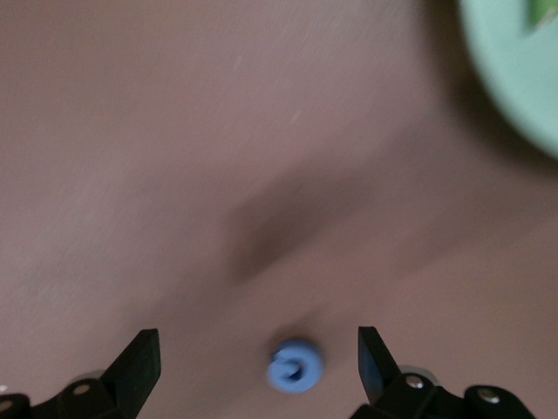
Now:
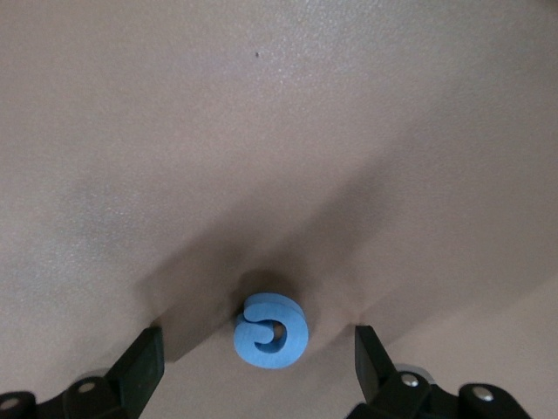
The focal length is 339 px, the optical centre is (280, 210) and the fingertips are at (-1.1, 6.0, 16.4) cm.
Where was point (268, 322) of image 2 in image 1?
[291, 363]
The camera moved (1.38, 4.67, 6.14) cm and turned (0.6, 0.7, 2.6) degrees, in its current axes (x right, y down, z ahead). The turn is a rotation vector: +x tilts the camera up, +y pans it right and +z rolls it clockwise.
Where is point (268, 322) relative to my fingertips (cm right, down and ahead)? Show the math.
Match in image 1: (291, 363)
Lens distortion: small
Without the rotation = (291, 363) rotated by (-0.6, -0.7, -2.6) degrees = (294, 367)
Disparity in y = 367 - 322 = 45 px
Pixels from centre = 367 - 210 = 157 px
Depth = (focal length · move down - pixels from centre · move ahead) / disparity = (339 · 4.67 - 157 · 6.14) / 45 = (1583.13 - 963.98) / 45 = 619.15 / 45 = 13.8 cm
Right of the camera = (x - centre x) · depth / focal length = (268 - 280) · 13.8 / 339 = -0.5 cm
Down from the camera = (y - centre y) · depth / focal length = (322 - 210) · 13.8 / 339 = 4.6 cm
From the fingertips = (right, down, depth) - fingertips = (-0.5, 4.6, 13.8) - (-1.1, 6.0, 16.4) = (0.6, -1.4, -2.6) cm
Between the fingers? maybe
